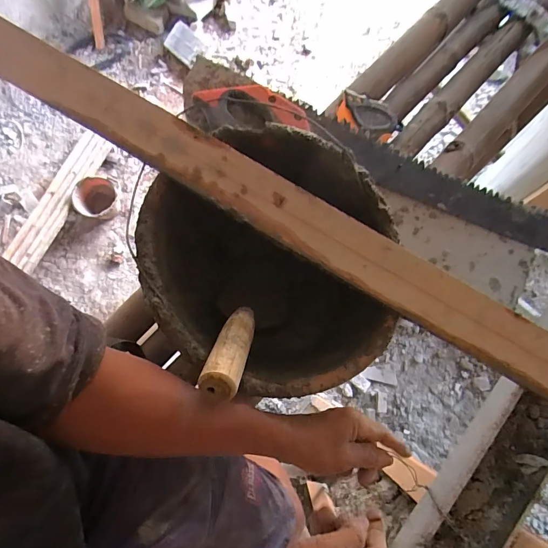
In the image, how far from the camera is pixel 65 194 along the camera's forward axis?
2.358m

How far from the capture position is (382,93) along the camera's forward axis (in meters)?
0.708

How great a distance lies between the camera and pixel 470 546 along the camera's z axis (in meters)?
0.320

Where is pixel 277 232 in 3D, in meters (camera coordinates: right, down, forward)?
(0.003, -0.040, 0.363)

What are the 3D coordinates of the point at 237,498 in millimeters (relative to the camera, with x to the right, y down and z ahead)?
(-44, 274, 419)

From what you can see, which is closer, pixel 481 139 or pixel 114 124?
pixel 114 124

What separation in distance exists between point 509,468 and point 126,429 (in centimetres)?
36.4

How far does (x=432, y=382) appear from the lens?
2153 mm

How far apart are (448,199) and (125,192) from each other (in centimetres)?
231.2

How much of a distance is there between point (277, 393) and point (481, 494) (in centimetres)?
21.6

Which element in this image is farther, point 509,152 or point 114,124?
point 509,152

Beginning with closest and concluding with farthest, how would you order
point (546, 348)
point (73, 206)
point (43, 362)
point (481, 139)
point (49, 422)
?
point (43, 362)
point (49, 422)
point (546, 348)
point (481, 139)
point (73, 206)

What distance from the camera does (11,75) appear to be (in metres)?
0.403

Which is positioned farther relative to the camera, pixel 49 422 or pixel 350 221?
pixel 350 221

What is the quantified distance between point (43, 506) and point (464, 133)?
76.7cm

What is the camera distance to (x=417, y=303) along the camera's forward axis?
1.133 feet

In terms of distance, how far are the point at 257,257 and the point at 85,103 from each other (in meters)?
0.260

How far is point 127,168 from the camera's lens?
2449mm

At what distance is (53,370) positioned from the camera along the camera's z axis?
0.252m

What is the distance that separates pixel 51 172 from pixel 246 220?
2.643 meters

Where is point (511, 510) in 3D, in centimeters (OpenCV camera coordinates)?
(23.1, 23.0, 33.0)

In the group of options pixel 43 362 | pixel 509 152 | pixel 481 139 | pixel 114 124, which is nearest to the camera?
pixel 43 362

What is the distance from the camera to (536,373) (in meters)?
0.333
